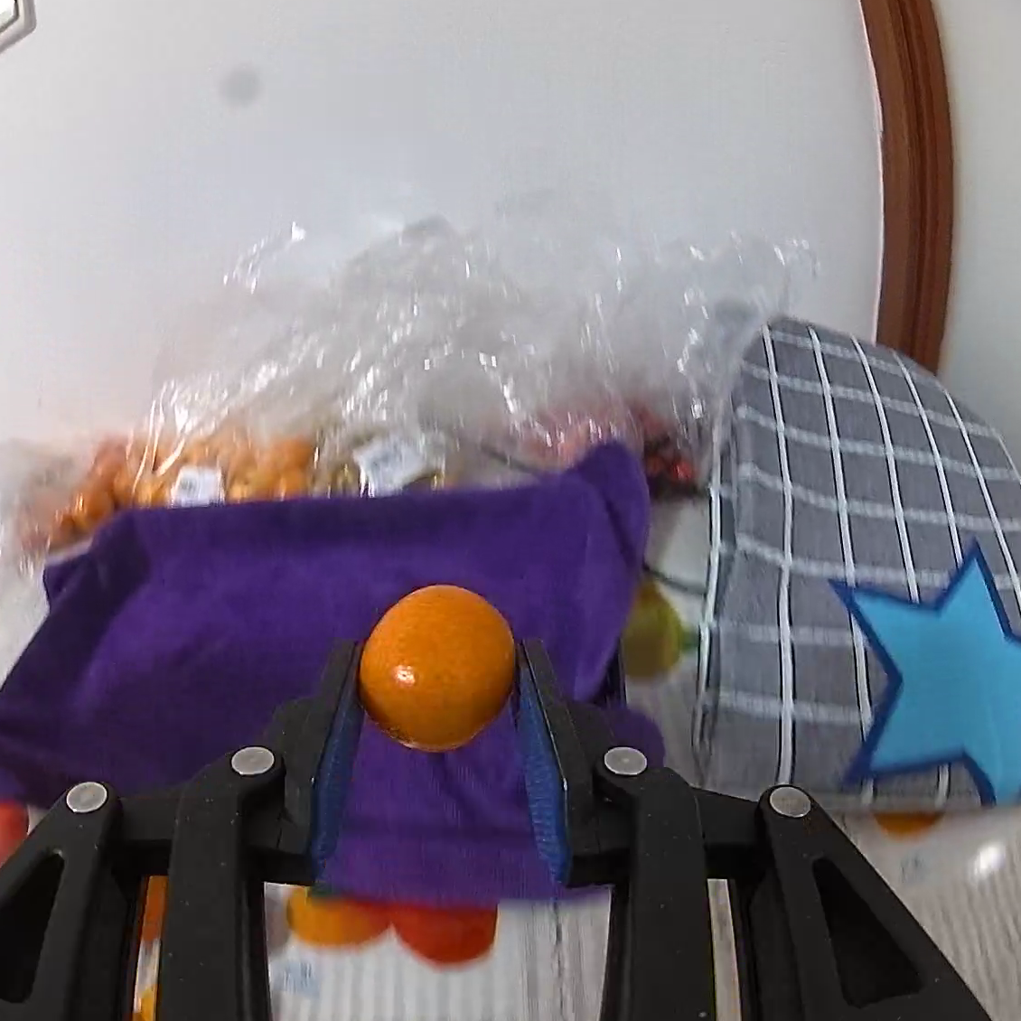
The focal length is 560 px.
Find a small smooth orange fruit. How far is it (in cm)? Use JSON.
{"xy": [439, 660], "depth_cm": 10.5}
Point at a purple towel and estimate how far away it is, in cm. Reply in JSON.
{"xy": [193, 619], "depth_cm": 31.6}
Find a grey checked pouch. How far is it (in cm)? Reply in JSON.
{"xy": [851, 468], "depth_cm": 25.9}
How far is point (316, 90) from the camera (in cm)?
32.9
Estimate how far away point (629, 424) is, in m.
0.312
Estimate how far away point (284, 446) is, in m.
0.403
